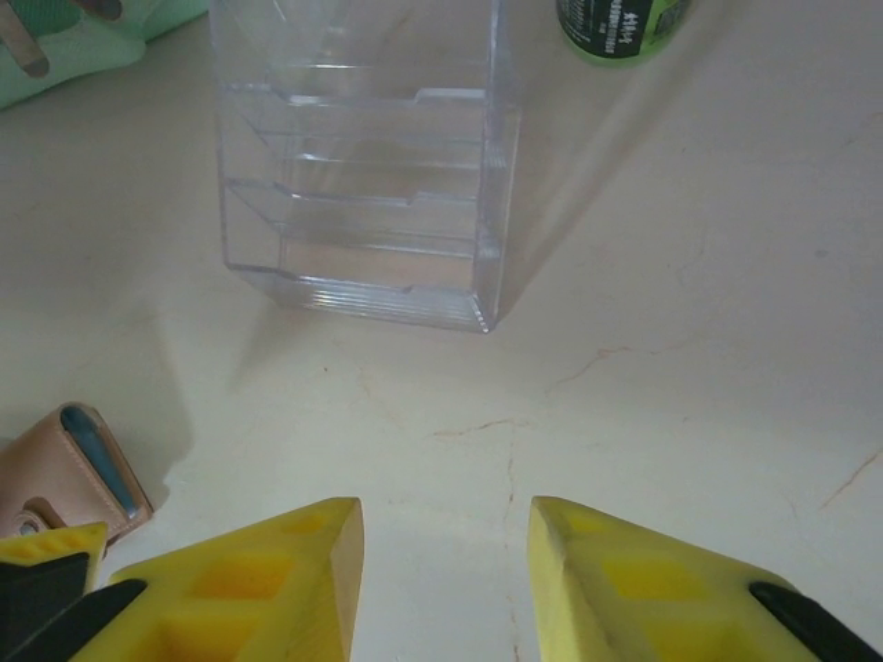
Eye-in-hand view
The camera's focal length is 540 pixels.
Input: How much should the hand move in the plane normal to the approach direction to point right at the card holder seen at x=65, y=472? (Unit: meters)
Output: left: 0.194 and down: 0.116
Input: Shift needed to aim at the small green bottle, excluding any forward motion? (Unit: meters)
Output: right: 0.055 and up: 0.081
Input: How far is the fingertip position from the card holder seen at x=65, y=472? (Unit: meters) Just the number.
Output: 0.266
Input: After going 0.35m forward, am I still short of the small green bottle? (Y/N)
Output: N
